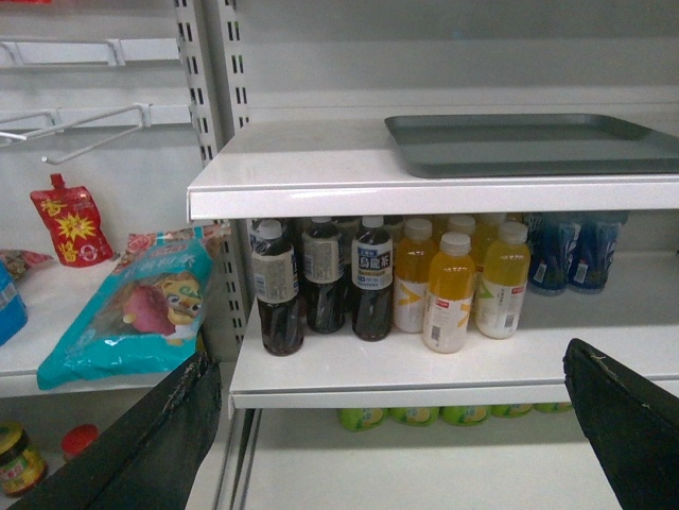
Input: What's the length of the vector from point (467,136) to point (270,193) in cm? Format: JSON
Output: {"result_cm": 31.9}
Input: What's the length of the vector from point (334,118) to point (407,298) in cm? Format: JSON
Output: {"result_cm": 34.9}
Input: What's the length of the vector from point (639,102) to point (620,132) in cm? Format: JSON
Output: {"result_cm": 21.2}
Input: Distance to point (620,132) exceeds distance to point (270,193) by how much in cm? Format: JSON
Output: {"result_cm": 16.1}
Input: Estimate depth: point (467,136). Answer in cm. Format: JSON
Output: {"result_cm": 61.6}
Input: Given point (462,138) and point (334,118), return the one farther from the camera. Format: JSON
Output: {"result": "point (334,118)"}
